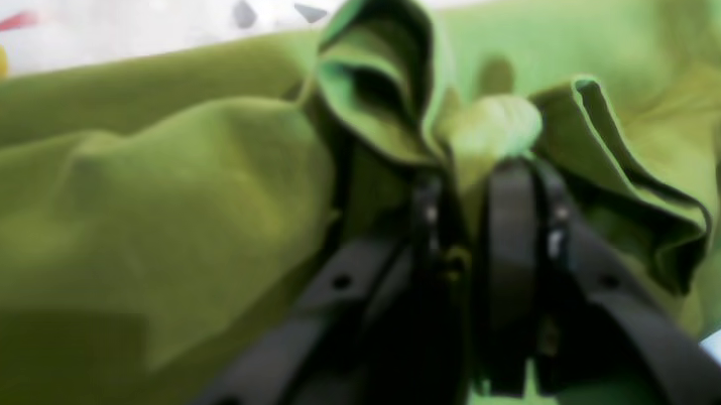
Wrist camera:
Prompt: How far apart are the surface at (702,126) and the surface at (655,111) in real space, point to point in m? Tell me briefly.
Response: Estimated: 0.020 meters.

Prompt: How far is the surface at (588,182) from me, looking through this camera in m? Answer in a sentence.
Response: I'd estimate 0.165 meters.

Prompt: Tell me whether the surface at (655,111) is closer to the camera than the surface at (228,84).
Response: No

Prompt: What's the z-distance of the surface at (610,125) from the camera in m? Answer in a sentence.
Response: The surface at (610,125) sits about 0.159 meters away.

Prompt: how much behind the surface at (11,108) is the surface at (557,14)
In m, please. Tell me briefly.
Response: Close to 0.048 meters.

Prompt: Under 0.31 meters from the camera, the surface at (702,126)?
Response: Yes

